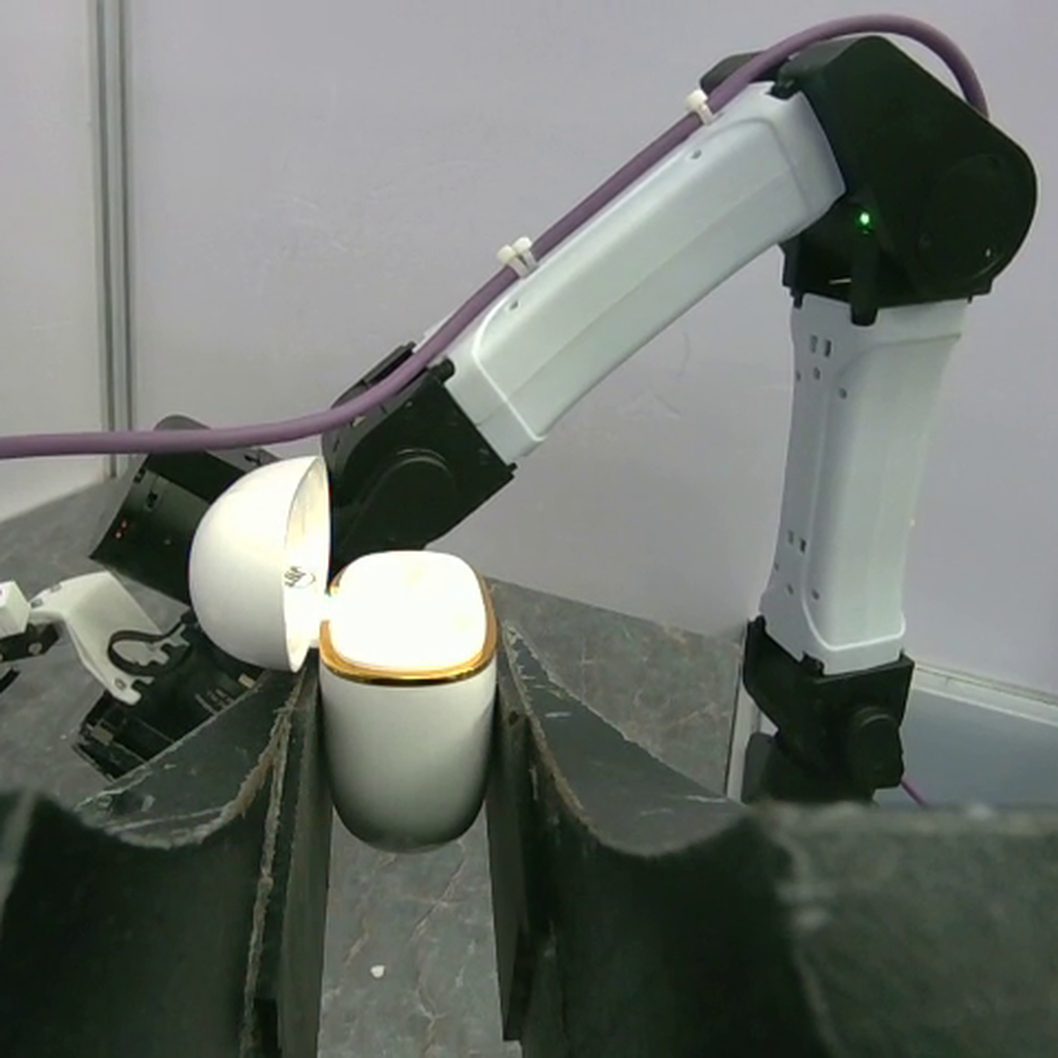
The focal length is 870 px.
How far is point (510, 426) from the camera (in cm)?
34.9
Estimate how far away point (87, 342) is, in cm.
95.2
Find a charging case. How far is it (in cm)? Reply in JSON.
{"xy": [404, 633], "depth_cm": 10.7}
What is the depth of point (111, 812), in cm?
7.2
